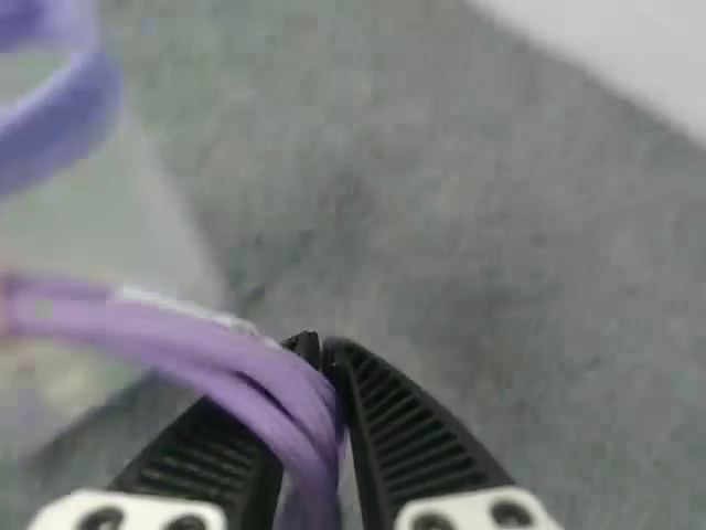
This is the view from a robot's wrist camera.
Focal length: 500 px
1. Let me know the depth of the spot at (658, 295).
35.1 cm.
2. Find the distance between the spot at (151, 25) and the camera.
30.4 cm.
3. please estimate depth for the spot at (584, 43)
36.9 cm.
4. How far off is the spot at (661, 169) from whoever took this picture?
37.8 cm.
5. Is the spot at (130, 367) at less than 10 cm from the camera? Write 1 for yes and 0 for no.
0
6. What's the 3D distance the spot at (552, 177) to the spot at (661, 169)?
9.7 cm.
